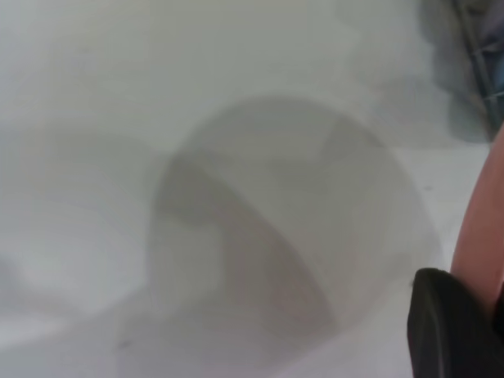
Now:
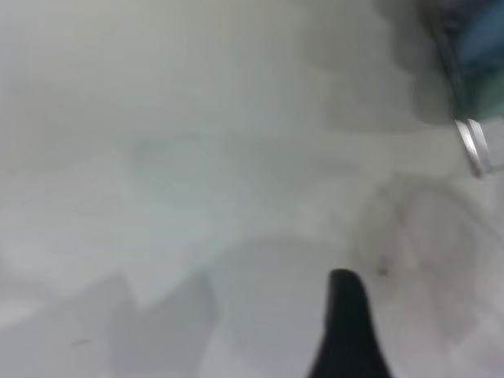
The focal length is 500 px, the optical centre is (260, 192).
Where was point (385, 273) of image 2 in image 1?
hidden
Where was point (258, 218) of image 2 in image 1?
[305, 225]
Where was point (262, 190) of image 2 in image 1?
[309, 199]
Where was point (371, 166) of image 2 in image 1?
[410, 181]
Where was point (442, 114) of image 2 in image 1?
[478, 134]
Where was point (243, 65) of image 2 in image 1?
[294, 80]
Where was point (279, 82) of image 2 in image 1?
[326, 97]
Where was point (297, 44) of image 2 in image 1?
[343, 62]
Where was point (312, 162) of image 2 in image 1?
[355, 174]
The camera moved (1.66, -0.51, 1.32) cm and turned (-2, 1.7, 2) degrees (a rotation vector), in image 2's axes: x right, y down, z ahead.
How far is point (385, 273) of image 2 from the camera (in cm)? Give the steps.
In image 1: hidden, so can't triangulate
Depth ≈ 28.8 cm
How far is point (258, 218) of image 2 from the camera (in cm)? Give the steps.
In image 1: (305, 225)
Lens distortion: small
Corrected for the turn = (305, 225) rotated by (2, -1.7, -2) degrees = (291, 206)
Disparity in x = 291 - 258 = 33 px
Pixels from centre = 291 - 260 = 31 px
Depth = (focal length · move right - pixels from centre · move ahead) / disparity = (500 · 1.66 - 31 · 1.32) / 33 = (830 - 40.92) / 33 = 789.08 / 33 = 23.9 cm
